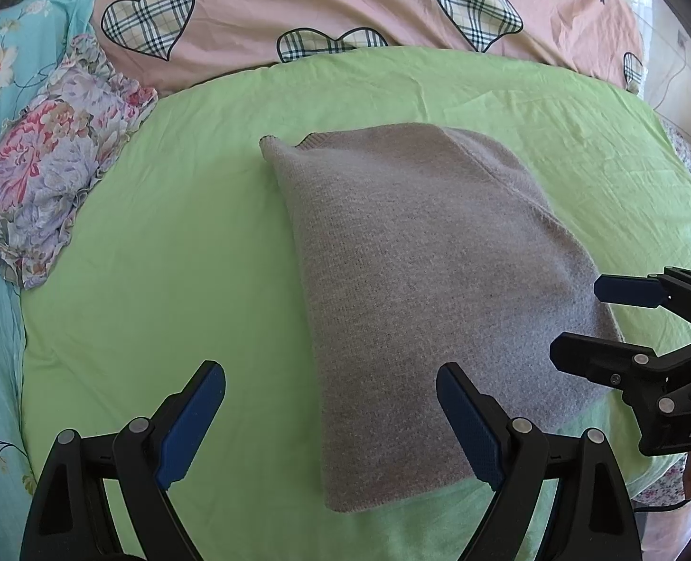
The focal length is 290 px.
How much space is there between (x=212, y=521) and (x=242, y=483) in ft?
0.137

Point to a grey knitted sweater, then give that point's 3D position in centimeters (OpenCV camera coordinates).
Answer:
(425, 292), at (4.2, 0.6, 15.0)

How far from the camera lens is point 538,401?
136 millimetres

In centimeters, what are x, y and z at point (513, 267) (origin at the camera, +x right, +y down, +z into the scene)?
(10.6, -0.8, 16.3)

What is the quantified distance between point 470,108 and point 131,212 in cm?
48.8

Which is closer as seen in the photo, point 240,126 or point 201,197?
point 201,197

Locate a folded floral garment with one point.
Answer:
(46, 188)

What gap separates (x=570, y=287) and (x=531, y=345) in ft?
0.200

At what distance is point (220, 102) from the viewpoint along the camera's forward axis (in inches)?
14.44

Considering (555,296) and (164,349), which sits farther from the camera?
(164,349)

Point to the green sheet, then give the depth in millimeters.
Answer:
(170, 297), 225 millimeters

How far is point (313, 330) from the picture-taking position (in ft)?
0.500

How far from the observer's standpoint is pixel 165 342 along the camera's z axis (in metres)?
0.203

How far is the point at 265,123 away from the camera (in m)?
0.335

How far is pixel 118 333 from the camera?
0.678 feet

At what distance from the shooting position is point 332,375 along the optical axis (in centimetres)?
13.8

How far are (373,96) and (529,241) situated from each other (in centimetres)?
30.3

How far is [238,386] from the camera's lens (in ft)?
0.600

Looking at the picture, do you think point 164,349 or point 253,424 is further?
point 164,349

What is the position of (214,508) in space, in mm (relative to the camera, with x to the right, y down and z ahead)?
(-85, 153, 136)
